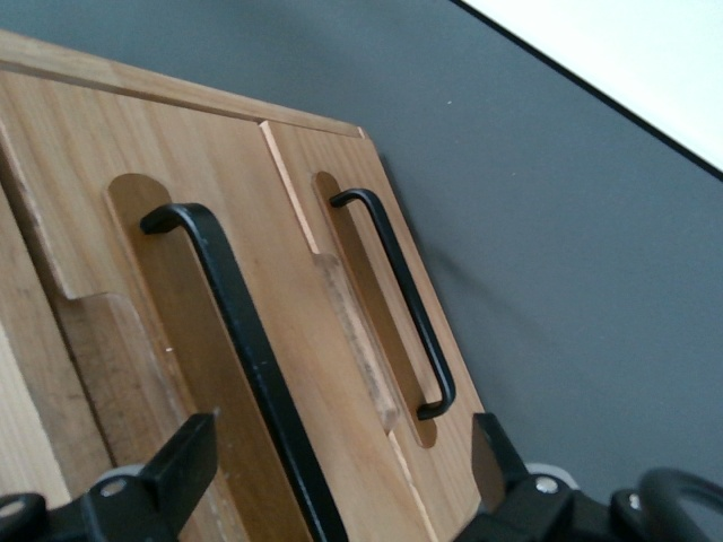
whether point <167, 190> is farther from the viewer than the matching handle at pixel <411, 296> No
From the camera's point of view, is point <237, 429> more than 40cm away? No
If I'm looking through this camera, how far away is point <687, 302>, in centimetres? ~32.8cm
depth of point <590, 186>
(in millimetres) ~344mm
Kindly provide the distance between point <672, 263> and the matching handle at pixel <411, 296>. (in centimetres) ~20.4cm
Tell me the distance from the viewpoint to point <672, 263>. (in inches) ~12.9in
